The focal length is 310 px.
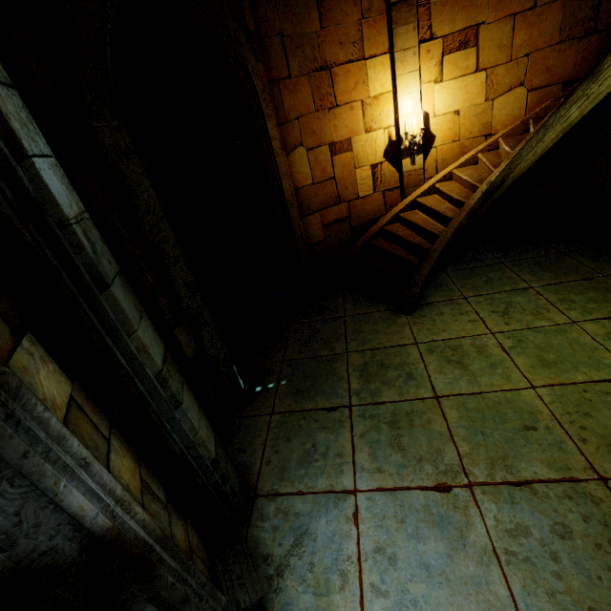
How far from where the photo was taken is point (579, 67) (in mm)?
5500

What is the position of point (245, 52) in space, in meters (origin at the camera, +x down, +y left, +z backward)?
(-4.00, 0.94, -4.82)

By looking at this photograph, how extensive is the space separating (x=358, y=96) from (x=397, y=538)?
24.2ft

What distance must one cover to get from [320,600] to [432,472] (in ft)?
5.05

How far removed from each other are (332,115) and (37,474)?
7.09m

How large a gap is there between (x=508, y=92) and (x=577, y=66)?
1035mm

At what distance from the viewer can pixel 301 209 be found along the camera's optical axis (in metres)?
6.66

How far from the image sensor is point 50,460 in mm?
1315

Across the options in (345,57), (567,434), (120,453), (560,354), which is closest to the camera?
(120,453)

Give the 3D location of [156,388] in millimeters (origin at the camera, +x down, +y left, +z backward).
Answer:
(625, 1131, -2312)

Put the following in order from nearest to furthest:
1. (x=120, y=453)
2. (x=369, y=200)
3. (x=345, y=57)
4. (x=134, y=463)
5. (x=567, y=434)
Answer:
(x=120, y=453)
(x=134, y=463)
(x=567, y=434)
(x=345, y=57)
(x=369, y=200)

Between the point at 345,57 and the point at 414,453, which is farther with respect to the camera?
the point at 345,57

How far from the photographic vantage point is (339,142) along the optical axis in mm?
6602

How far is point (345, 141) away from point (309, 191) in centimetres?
132

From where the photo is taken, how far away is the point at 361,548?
276 cm

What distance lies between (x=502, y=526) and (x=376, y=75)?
753 cm

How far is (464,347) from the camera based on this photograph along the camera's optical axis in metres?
4.59

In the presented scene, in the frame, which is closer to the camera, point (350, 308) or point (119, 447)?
point (119, 447)

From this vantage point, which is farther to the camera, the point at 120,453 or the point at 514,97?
the point at 514,97

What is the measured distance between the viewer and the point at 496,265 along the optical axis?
20.8 ft

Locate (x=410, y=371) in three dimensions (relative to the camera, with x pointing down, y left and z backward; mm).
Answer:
(959, -1524, -4414)

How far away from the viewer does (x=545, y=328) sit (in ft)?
14.8

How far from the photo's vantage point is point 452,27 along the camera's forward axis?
5863 mm
